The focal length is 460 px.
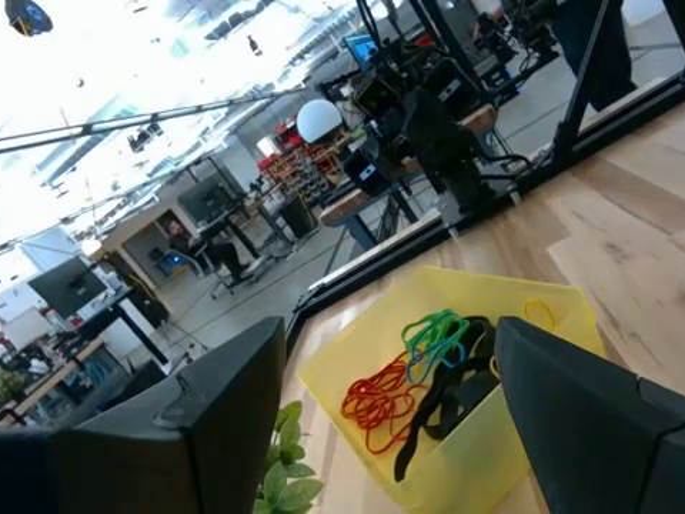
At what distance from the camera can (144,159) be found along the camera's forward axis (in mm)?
4950

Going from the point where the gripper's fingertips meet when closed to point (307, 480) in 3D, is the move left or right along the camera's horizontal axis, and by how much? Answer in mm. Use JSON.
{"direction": "left", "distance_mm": 34}

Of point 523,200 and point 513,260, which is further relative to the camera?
point 523,200

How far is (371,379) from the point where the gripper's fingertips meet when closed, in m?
0.408

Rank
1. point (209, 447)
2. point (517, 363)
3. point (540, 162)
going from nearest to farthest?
1. point (209, 447)
2. point (517, 363)
3. point (540, 162)

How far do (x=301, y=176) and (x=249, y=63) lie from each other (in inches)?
49.09

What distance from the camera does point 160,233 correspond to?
508.7cm

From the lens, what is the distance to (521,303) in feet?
1.226

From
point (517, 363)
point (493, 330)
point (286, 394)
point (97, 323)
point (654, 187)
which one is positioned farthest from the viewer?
point (97, 323)

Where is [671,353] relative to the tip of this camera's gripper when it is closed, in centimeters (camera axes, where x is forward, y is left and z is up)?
(19.0, -20.7, -4.5)

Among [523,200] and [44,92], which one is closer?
[523,200]

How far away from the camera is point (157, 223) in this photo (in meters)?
5.067

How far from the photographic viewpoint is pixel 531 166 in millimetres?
695

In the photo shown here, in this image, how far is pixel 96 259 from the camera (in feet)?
15.918

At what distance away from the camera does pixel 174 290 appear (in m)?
5.135

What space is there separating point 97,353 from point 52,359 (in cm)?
34.3

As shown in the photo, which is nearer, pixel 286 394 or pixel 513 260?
pixel 513 260

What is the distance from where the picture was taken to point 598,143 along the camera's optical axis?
2.108 feet

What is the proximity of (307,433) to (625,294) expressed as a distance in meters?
0.347

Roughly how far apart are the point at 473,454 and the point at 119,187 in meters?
5.369

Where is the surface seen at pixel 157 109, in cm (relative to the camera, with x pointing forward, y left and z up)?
(483.6, 190.7, 152.6)

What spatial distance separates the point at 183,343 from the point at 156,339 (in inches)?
12.56

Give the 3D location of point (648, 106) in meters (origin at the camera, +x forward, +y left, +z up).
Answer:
(0.615, -0.420, 0.207)

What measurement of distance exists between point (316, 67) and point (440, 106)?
458.0 centimetres

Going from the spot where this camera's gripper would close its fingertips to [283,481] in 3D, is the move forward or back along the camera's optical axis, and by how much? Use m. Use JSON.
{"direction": "forward", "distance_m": 0.163}

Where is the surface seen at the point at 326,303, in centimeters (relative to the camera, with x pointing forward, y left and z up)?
(83.1, 2.9, -8.3)

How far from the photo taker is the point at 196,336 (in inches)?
182.68
